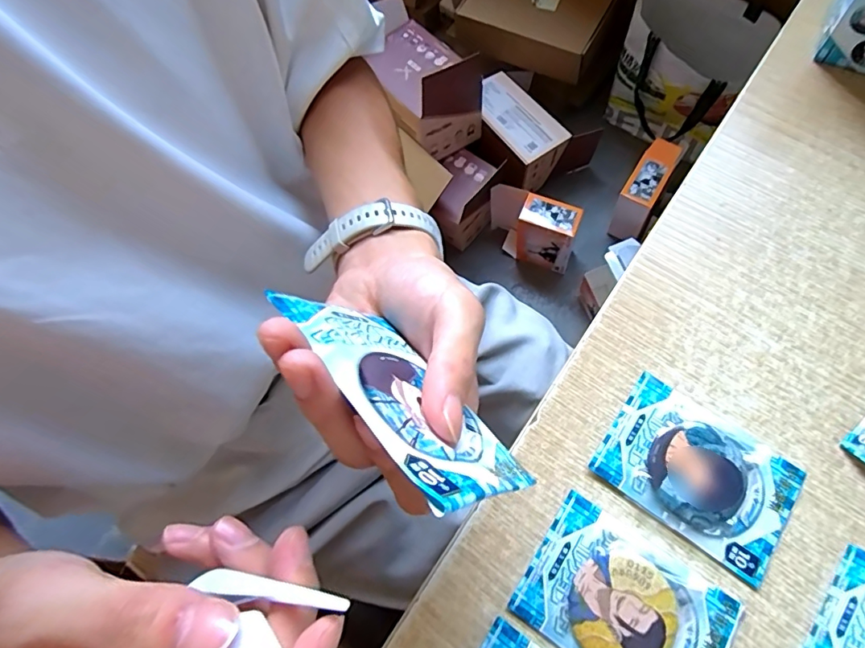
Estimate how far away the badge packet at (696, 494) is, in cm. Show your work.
Edges: (614, 420), (782, 532)
Physical size: about 11.6 cm
Size in the image = sqrt((782 - 614)^2 + (532 - 420)^2) = 202 px
Focal length: about 490 px
Distance from the camera = focal length * physical size / size in the image = 490 * 11.6 / 202 = 28.1 cm
